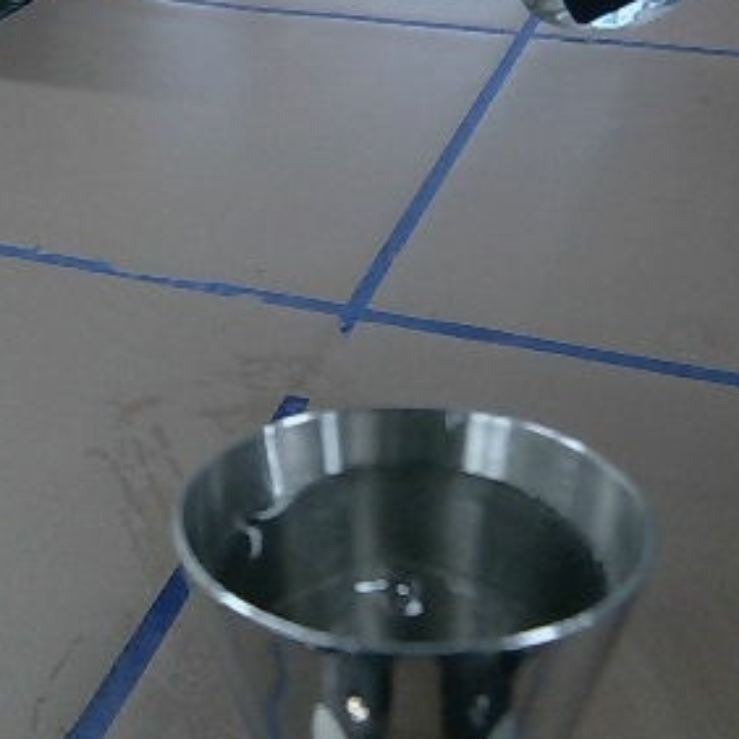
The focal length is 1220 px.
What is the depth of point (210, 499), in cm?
18.4
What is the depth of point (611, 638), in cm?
16.9
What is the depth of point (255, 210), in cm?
67.2
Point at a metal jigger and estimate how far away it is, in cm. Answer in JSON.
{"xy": [417, 577], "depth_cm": 19.8}
